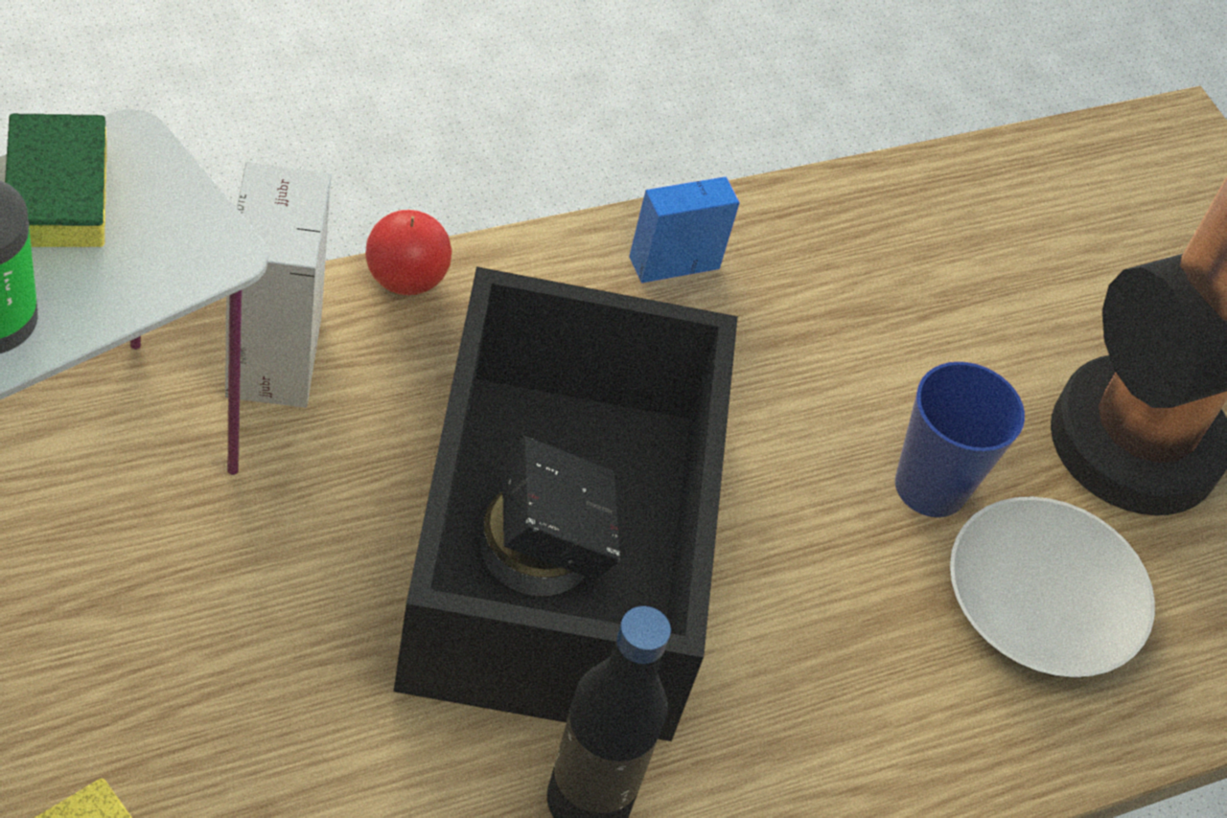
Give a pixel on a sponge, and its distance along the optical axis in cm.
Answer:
[59, 176], 131.5 cm

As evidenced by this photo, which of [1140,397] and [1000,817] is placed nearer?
[1000,817]

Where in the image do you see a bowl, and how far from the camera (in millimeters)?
[1053, 586], 1570 millimeters

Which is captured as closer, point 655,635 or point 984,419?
point 655,635

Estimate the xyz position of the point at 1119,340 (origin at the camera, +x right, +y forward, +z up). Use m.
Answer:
(0.387, 1.556, 0.052)

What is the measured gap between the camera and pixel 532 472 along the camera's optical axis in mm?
1438

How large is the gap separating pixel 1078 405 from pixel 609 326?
39.9 cm

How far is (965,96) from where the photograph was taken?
326.1 cm

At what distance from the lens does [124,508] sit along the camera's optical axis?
4.876 ft

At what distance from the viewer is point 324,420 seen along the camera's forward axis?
156.1 cm

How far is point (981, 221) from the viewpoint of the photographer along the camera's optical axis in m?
1.801

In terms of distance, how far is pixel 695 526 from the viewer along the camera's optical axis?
142.2 cm

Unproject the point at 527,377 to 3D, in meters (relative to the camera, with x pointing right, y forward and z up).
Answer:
(-0.067, 1.596, 0.024)

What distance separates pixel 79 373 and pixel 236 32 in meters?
1.641

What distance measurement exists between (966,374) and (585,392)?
0.297m

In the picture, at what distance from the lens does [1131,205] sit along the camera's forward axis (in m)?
1.844

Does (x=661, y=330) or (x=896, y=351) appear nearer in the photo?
(x=661, y=330)

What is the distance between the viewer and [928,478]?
155.4 cm

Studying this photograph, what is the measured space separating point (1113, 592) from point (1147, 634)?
0.175 ft
